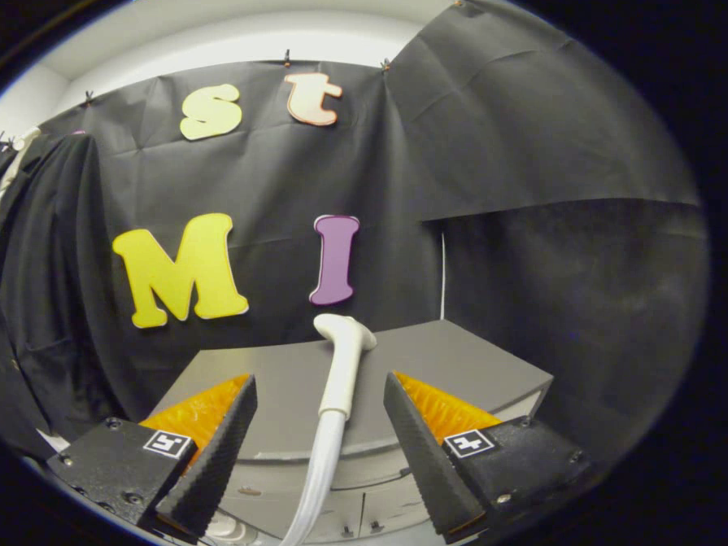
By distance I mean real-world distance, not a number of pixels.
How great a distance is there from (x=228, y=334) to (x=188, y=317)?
5.08 inches

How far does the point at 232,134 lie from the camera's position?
595 mm

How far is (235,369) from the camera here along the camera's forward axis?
355 millimetres

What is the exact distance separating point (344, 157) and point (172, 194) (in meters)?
0.512

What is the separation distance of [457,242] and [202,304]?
0.727 meters

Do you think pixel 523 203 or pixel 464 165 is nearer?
pixel 523 203

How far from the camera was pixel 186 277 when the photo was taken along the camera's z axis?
59.3 cm

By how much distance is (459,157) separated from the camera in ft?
1.746

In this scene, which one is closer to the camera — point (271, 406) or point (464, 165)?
point (271, 406)

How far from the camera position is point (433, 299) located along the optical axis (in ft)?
2.485

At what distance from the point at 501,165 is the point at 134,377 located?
3.843 feet

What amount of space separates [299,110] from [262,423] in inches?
33.95

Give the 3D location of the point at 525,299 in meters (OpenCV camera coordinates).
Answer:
(0.364, 0.064, 0.497)

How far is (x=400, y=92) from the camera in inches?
24.40

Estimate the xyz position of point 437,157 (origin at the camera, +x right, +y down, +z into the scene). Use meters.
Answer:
(0.201, -0.340, 0.601)

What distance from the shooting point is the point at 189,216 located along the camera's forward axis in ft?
1.914

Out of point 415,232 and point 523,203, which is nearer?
point 523,203

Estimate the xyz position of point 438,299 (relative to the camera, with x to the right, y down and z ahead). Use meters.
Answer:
(0.226, 0.091, 0.761)

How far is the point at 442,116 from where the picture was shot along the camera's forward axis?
1.720 feet

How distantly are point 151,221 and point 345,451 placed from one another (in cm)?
76.4

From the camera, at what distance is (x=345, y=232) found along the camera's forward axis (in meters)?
0.720

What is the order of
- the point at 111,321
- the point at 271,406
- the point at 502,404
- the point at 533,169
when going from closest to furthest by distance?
1. the point at 502,404
2. the point at 271,406
3. the point at 533,169
4. the point at 111,321

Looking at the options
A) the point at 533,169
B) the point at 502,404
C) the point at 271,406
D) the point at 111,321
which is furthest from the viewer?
the point at 111,321
